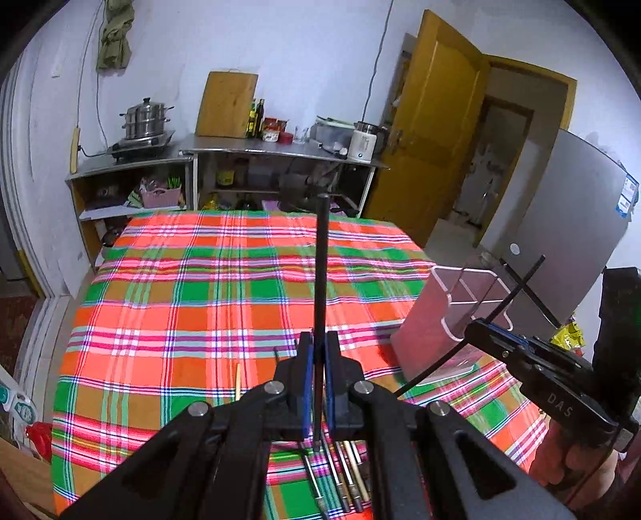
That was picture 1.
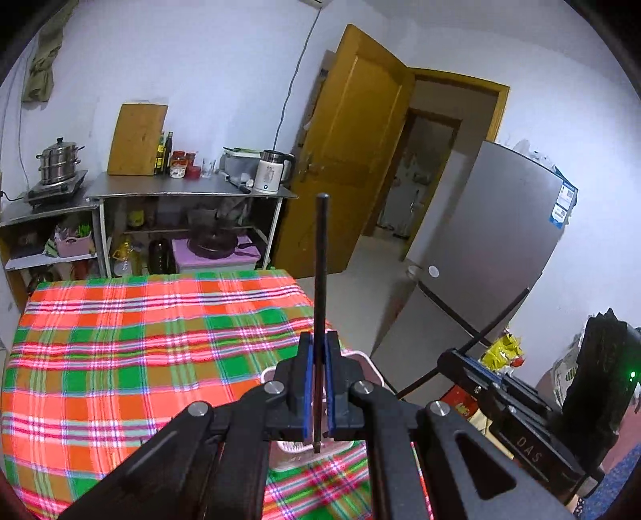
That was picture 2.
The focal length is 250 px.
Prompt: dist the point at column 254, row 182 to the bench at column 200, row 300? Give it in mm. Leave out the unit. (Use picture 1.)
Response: 1313

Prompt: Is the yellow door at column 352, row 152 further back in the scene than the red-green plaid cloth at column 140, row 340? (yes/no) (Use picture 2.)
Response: Yes.

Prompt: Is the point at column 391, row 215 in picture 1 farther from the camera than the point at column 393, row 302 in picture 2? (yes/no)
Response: No.

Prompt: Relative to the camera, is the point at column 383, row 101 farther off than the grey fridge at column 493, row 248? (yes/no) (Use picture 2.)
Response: Yes.

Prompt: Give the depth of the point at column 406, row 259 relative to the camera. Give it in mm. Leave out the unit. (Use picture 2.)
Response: 3031

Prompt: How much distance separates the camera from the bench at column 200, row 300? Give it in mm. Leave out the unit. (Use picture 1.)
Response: 330

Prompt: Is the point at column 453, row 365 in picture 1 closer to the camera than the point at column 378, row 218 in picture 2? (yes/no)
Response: Yes.

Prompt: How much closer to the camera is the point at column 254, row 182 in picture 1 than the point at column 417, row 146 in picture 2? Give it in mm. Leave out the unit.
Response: 1548

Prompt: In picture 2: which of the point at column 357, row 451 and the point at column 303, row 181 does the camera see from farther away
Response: point at column 303, row 181

